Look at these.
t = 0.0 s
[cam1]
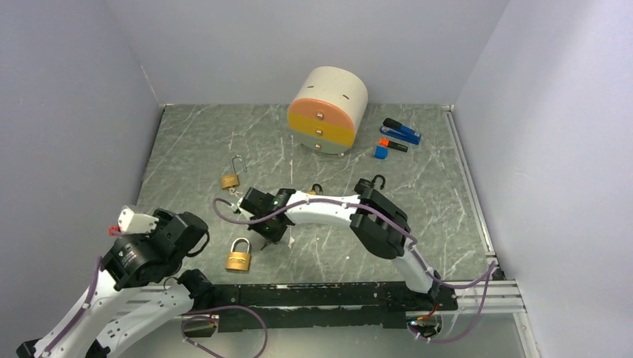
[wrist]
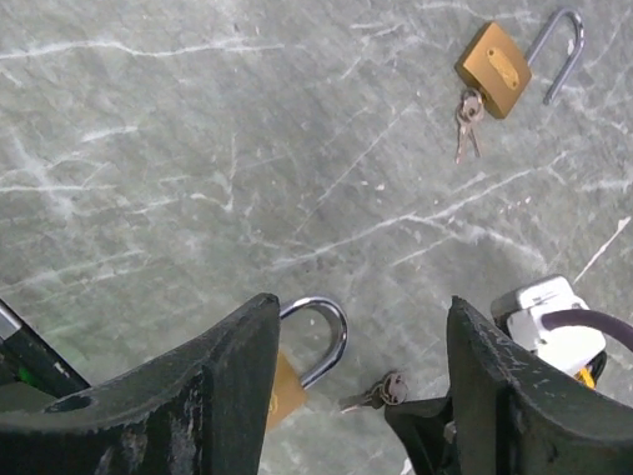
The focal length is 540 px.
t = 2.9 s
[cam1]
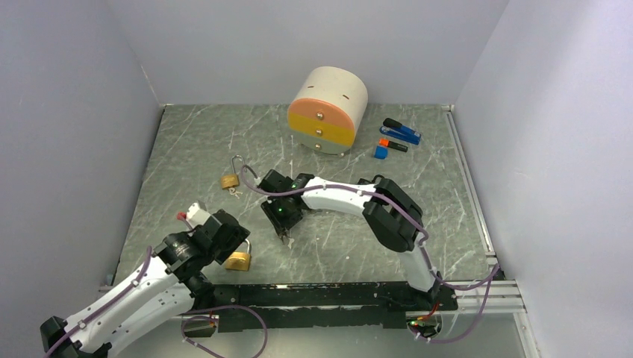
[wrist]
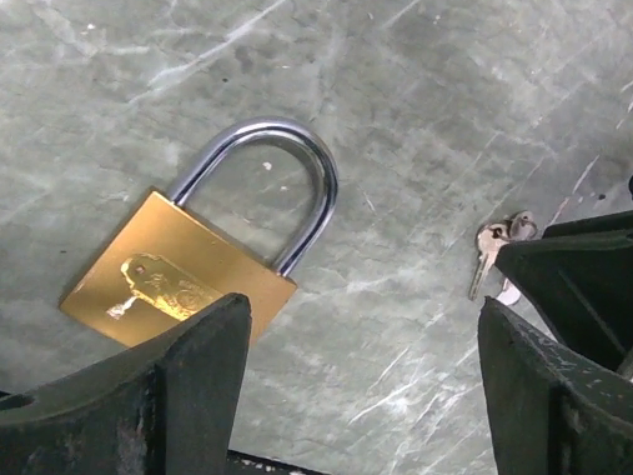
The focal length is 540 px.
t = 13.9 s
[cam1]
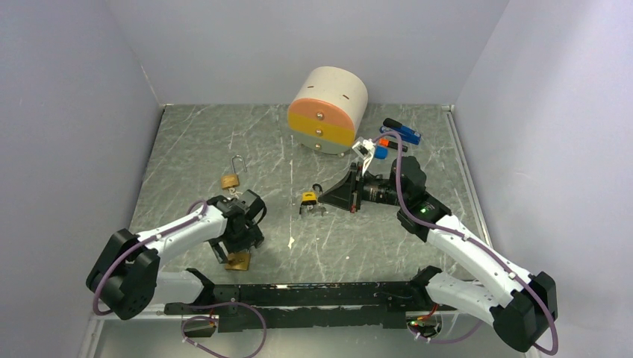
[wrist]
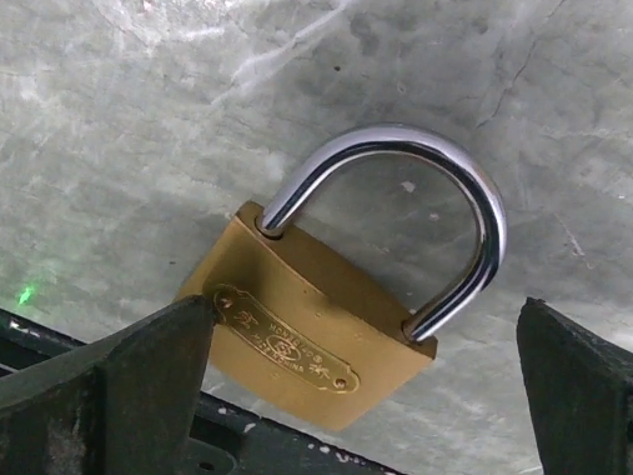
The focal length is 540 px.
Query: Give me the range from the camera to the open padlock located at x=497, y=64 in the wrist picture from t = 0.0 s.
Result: 15.2 in.
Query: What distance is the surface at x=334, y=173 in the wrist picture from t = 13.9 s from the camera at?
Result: 5.3 in.
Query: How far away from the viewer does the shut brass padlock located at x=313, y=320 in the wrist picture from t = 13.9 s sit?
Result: 5.8 in.
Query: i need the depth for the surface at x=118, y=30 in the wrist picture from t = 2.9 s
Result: 6.9 in.
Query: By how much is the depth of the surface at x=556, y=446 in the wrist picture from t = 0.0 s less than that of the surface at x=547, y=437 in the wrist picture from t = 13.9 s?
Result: 2.4 in.
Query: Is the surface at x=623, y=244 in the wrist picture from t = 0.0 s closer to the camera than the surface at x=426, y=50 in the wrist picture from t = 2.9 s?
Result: No.
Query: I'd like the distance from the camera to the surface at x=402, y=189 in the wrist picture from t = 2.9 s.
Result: 9.2 in.
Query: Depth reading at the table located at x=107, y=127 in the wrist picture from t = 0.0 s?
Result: 11.7 in.
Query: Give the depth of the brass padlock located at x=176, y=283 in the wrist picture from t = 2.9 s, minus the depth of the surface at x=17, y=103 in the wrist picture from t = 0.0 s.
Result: -3.3 in.
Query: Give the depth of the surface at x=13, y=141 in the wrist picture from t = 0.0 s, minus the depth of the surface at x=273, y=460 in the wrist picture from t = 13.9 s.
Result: 2.2 in.
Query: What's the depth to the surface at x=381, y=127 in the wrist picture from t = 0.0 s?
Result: 14.4 in.
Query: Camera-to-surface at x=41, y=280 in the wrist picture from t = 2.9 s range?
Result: 7.7 in.
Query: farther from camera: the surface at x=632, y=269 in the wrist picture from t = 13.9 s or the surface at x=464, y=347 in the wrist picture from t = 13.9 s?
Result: The surface at x=464, y=347 in the wrist picture from t = 13.9 s.
